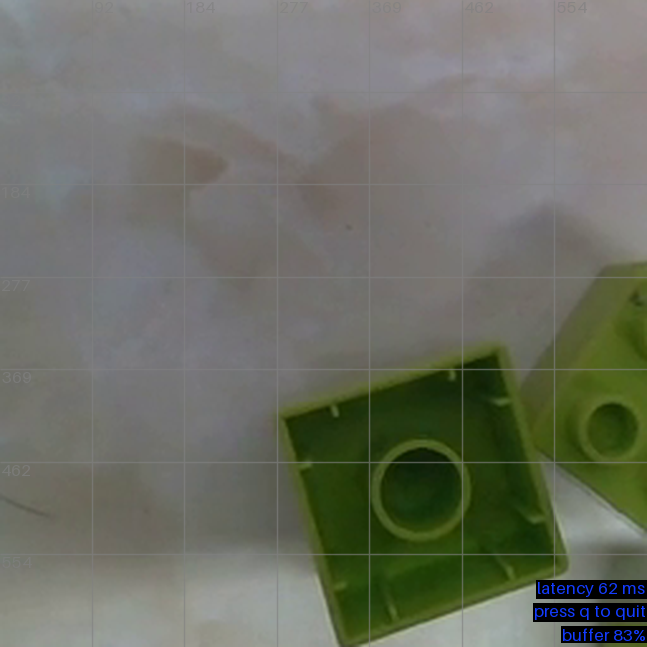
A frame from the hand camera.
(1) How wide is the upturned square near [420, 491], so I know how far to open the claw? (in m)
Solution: 0.032
